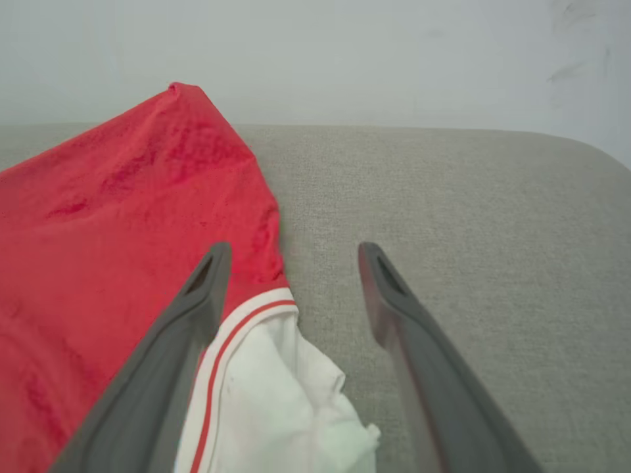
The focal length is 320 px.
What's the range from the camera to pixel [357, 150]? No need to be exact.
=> Its depth is about 34 centimetres.
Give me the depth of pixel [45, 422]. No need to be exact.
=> It's 15 centimetres away.
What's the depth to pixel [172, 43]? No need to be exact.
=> Approximately 47 centimetres.
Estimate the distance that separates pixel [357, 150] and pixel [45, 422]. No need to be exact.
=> They're about 33 centimetres apart.
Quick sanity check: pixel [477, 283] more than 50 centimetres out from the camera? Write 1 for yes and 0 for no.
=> 0
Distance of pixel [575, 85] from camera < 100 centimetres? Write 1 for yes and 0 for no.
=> 1
